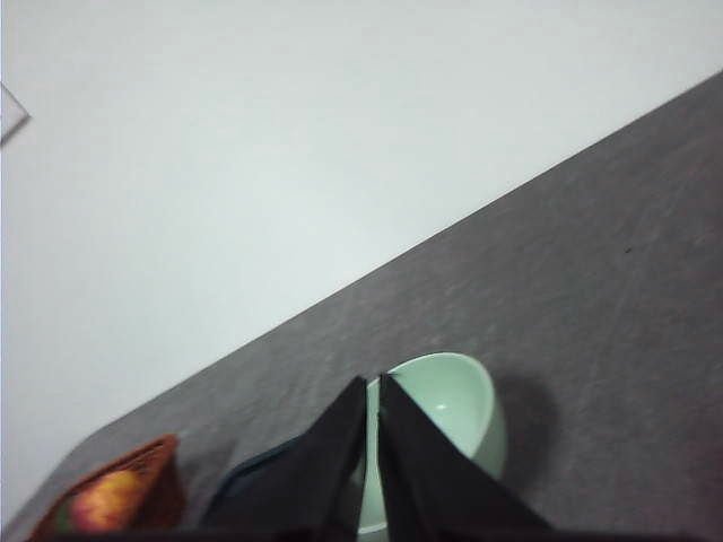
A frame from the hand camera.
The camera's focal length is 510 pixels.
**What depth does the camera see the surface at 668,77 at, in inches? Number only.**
24.6

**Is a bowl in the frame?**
Yes.

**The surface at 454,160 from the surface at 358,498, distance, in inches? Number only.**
25.1

